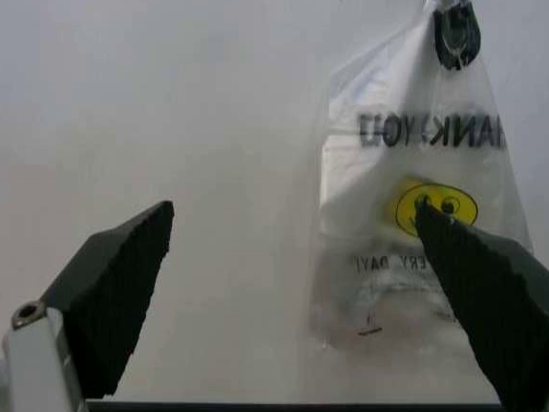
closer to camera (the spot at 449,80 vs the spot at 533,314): The spot at 533,314.
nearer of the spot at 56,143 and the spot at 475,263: The spot at 475,263.
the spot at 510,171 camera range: 427 mm.
